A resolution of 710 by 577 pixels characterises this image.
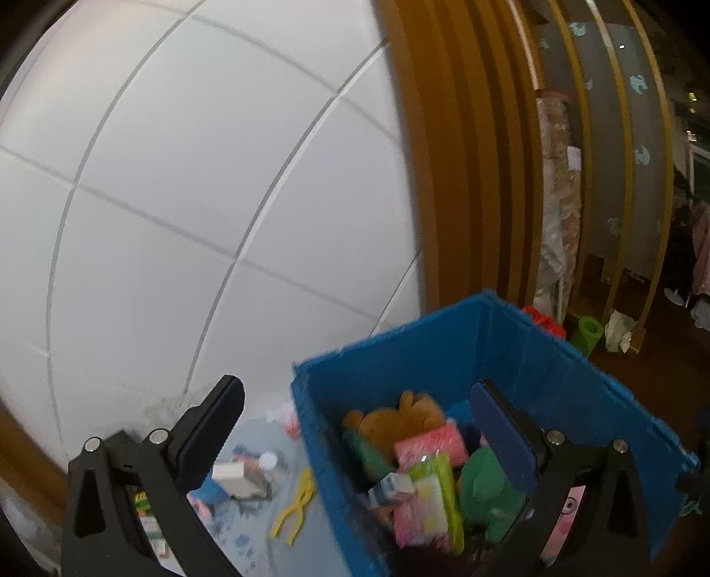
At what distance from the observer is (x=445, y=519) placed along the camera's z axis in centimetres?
25.5

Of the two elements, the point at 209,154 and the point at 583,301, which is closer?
the point at 209,154

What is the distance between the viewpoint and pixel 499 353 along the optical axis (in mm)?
489

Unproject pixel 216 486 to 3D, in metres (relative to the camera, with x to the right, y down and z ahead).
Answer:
(-0.300, 0.408, 0.440)

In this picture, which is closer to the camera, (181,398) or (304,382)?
(304,382)

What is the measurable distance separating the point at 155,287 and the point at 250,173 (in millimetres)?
308

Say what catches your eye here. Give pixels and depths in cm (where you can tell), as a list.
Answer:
- white table (262, 546)
- small white box (230, 475): 41.3 cm
- yellow clip (296, 506): 45.4 cm
- blue bin (555, 367): 35.1 cm

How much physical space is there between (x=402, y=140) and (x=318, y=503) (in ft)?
2.827

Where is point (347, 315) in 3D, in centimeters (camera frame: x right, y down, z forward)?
(-1.6, 3.8, 71.3)

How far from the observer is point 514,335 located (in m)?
0.437

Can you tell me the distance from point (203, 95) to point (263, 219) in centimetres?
30.5

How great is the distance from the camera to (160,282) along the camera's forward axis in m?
0.466

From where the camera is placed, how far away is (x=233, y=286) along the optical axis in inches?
21.56

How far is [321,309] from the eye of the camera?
2.198ft

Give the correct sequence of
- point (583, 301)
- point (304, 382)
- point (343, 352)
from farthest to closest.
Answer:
point (583, 301), point (343, 352), point (304, 382)

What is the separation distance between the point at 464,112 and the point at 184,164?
0.612 meters

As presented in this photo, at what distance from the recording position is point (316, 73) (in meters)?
0.433

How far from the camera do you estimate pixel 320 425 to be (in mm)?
322
